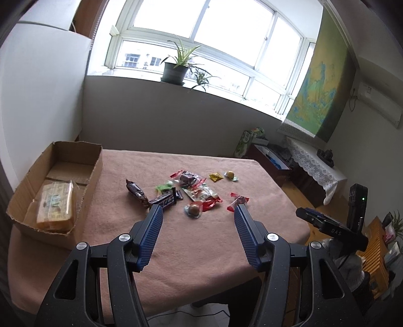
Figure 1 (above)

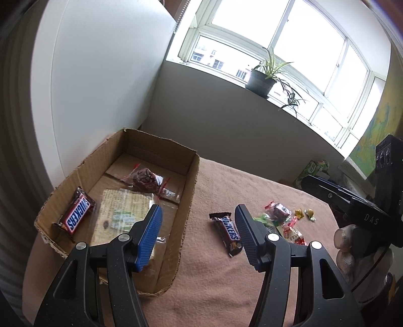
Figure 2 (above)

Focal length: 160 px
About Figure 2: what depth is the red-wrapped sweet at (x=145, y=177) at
24.1 cm

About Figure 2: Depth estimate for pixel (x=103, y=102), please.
27.4 cm

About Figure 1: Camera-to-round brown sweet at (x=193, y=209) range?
33.2 cm

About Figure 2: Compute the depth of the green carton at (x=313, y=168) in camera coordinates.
88.3 cm

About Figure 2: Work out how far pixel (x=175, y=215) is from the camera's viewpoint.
24.5 cm

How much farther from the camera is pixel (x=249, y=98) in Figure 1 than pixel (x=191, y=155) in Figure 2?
152.5 cm

